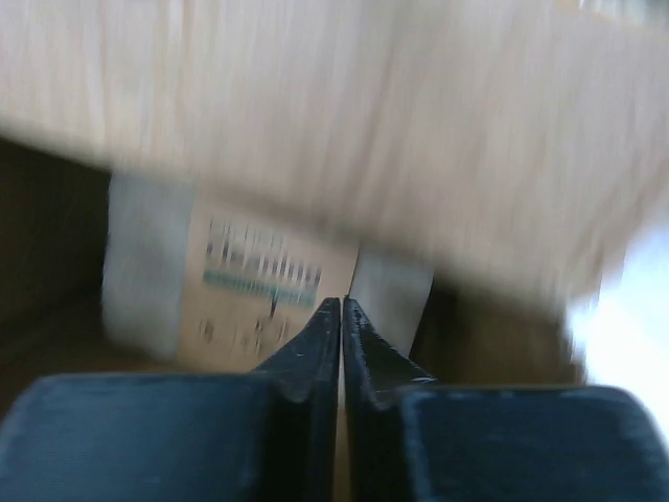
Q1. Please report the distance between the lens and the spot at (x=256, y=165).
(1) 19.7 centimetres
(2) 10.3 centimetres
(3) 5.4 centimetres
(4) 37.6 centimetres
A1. 2

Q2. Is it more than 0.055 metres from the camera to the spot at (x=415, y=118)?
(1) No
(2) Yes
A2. 2

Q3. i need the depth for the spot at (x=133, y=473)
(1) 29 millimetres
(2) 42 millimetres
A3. 1

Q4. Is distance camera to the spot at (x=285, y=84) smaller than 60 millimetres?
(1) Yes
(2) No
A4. 2

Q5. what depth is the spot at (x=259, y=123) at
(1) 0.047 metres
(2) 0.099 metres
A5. 2

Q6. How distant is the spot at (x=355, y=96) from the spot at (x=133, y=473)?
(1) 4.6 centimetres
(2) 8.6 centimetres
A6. 2

